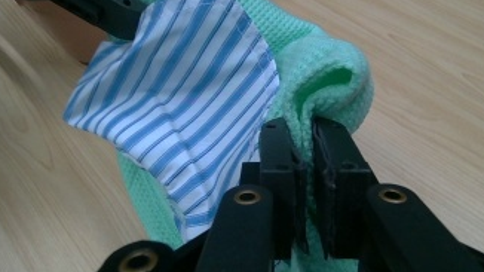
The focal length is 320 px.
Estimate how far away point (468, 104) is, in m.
0.26
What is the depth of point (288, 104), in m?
0.10
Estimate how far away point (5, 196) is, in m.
0.23
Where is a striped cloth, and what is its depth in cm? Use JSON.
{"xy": [175, 91], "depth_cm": 13.8}
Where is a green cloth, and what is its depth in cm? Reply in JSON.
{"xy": [325, 88], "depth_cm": 10.0}
